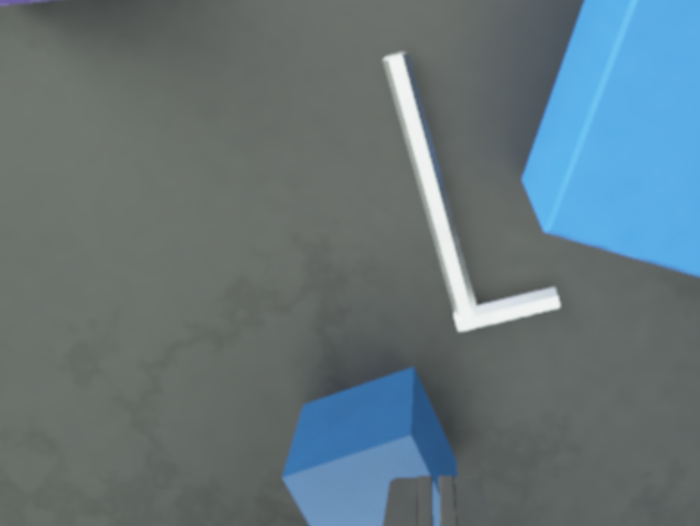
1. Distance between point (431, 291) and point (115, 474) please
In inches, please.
4.9
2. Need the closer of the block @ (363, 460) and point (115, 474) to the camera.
block @ (363, 460)
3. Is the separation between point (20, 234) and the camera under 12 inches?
Yes
